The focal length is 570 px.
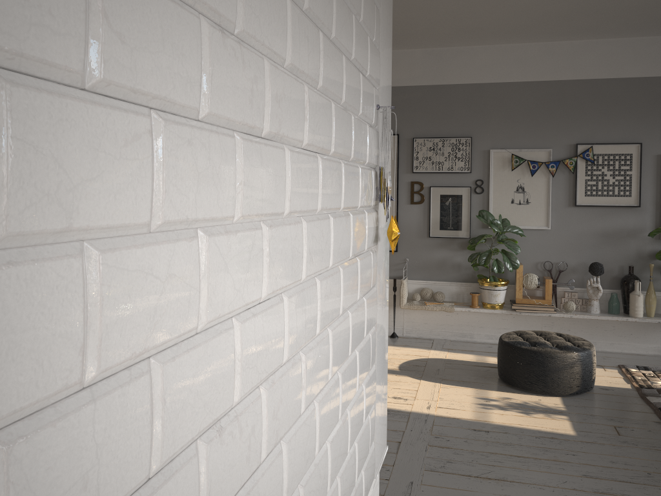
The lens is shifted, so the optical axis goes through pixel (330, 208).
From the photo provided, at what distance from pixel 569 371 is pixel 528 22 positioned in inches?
115

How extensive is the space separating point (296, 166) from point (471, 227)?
201 inches

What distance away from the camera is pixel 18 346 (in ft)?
1.26

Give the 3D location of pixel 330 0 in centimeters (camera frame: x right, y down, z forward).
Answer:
(0, -42, 115)

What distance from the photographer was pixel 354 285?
4.67 feet

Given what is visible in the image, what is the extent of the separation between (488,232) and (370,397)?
4401mm

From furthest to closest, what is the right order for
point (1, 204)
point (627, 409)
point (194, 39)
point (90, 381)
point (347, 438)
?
point (627, 409), point (347, 438), point (194, 39), point (90, 381), point (1, 204)

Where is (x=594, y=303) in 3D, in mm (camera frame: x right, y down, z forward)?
(2483, 885, 5364)

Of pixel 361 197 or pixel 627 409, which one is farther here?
pixel 627 409

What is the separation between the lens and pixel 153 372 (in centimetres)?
56

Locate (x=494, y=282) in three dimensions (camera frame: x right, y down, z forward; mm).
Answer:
(1567, 702, 5447)

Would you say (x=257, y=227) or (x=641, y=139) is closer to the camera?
(x=257, y=227)

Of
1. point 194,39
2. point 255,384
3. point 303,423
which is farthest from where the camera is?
point 303,423

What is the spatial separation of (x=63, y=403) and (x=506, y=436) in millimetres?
3562

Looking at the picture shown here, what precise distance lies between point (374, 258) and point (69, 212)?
4.35 feet

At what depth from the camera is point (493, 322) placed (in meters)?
5.79

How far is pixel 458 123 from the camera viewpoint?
19.1 ft

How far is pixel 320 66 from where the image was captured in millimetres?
1101

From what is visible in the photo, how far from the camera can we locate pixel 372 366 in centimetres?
174

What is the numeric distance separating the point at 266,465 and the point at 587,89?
555 centimetres

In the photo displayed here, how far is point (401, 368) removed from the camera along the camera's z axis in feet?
16.0

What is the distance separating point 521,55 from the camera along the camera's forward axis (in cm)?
567

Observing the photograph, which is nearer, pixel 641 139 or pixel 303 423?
pixel 303 423
